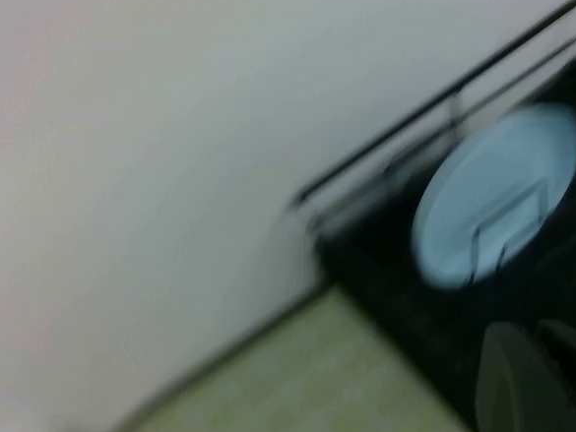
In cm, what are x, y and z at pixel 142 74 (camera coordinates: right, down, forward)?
(-10.2, -10.0, 42.2)

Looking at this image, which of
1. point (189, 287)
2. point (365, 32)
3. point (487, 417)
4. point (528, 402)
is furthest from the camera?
point (189, 287)

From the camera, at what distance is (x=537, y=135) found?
54.9 centimetres

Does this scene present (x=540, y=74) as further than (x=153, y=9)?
Yes

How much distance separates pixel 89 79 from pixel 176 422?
41.2cm

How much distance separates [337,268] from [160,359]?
0.220 meters

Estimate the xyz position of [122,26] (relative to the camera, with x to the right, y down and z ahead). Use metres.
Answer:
(-0.107, -0.124, 0.390)

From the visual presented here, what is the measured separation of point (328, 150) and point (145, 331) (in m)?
0.264

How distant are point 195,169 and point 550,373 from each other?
443 mm

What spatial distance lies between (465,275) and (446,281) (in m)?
0.021

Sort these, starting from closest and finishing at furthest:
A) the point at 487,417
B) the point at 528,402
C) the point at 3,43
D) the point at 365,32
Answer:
the point at 528,402
the point at 487,417
the point at 3,43
the point at 365,32

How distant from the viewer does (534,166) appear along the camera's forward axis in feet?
1.886

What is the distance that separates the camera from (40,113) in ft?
1.326

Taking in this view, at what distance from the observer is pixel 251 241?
0.613m

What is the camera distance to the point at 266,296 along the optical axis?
2.255ft

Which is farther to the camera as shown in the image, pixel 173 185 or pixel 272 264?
pixel 272 264

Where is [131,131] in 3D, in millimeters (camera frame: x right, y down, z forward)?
(-118, -64, 450)

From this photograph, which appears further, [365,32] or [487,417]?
[365,32]

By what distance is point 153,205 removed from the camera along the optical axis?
1.683 feet

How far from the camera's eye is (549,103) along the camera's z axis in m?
0.702

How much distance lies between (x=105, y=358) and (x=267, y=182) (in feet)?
0.814

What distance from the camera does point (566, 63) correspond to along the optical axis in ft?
2.314

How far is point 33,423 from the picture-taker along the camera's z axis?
0.623 meters
